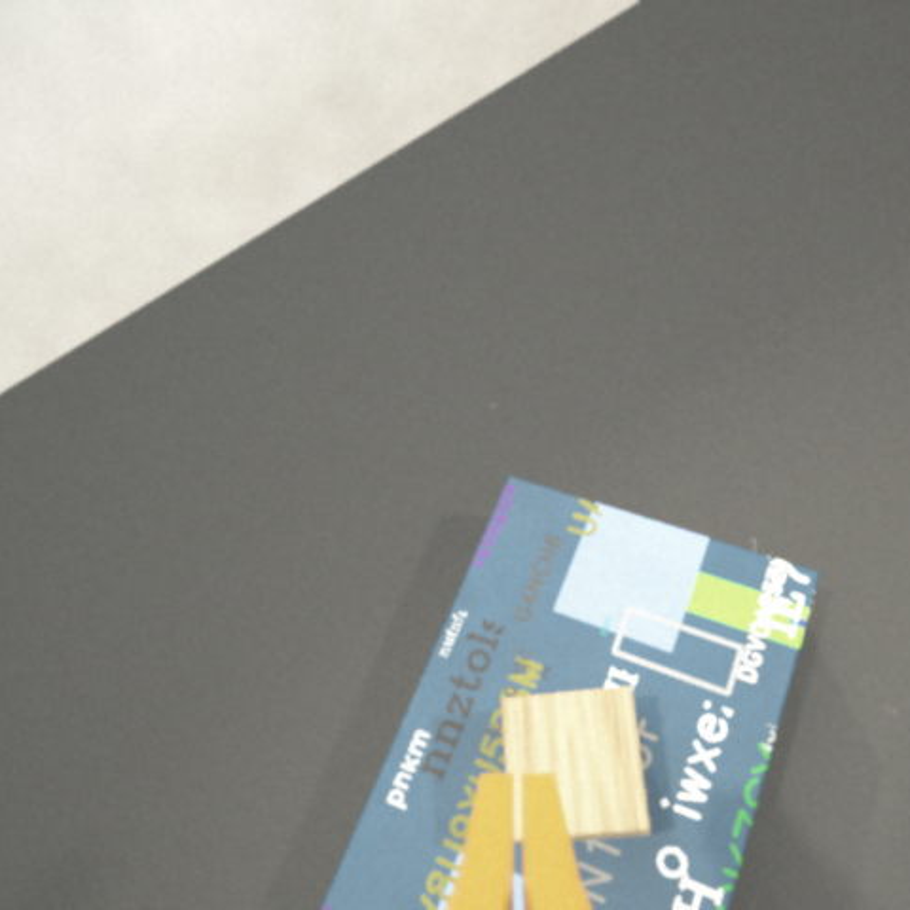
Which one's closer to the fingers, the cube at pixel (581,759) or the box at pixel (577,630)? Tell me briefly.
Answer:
The cube sits closer.
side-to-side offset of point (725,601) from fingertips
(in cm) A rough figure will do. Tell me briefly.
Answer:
Roughly 7 centimetres right for point (725,601).
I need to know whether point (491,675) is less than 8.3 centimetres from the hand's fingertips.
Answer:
nope
